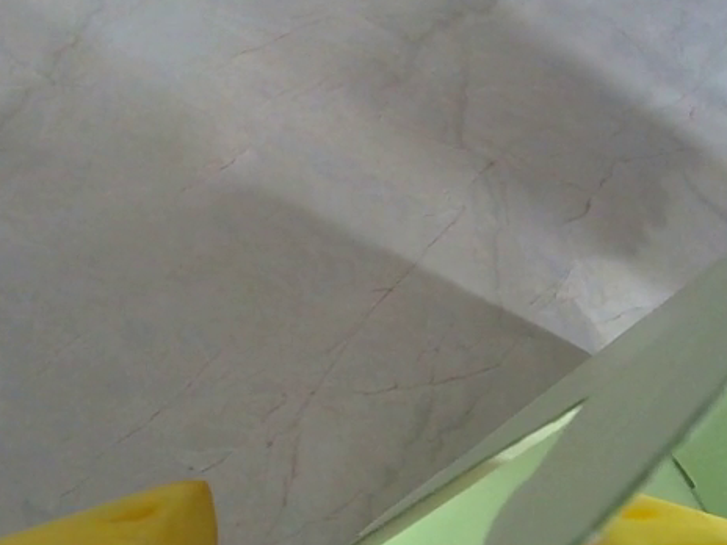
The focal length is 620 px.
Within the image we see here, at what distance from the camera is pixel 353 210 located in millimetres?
252

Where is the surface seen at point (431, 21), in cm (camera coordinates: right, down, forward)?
(3.7, -13.8, 33.7)

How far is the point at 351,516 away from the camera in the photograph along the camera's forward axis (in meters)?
0.190

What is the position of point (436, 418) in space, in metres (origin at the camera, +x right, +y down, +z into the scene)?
(0.026, 0.052, 0.217)

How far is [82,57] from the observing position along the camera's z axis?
0.246m

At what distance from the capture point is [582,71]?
364 millimetres

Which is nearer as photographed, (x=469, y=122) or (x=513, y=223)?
(x=513, y=223)

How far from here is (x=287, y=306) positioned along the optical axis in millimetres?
220

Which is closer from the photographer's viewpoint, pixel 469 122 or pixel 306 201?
pixel 306 201

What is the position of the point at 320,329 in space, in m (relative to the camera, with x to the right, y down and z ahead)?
(-0.015, 0.020, 0.220)

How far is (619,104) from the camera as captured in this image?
360 millimetres

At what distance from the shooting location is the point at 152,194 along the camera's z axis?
0.225 meters

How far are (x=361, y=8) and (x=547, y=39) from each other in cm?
12.1

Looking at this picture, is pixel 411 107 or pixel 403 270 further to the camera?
pixel 411 107

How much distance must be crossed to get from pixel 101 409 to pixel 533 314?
0.168 metres

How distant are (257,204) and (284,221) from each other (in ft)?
0.040

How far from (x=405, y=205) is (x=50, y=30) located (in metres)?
0.159

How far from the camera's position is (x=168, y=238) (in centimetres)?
21.8

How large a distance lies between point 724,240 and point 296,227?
23.8cm

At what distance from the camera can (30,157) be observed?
216 mm

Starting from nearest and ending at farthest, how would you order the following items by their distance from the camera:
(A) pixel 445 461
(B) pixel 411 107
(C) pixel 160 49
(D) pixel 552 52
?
(A) pixel 445 461, (C) pixel 160 49, (B) pixel 411 107, (D) pixel 552 52

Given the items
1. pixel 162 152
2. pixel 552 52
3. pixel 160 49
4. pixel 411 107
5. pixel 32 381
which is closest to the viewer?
pixel 32 381

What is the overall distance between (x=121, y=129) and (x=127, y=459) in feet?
0.409
